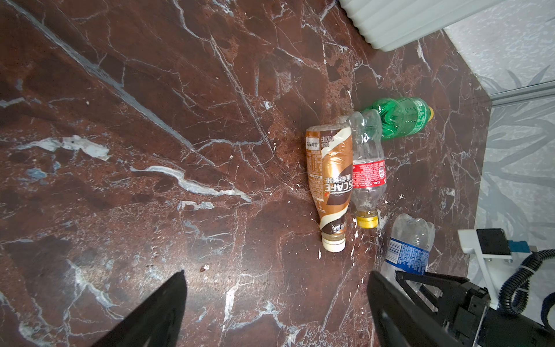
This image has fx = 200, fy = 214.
Prompt: Would it be wrong to say the gripper is to the left of the green bottle near x=399, y=117 in the wrist camera image?
A) no
B) yes
Response: A

Prompt: If this photo were flipped upside down, would the green bottle near x=399, y=117 appear above the brown bottle near x=328, y=180?
A) no
B) yes
Response: A

Prompt: Relative to the green bottle near x=399, y=117, is a leftward gripper move in the camera view a move away from or toward it?
A) away from
B) toward
Response: A

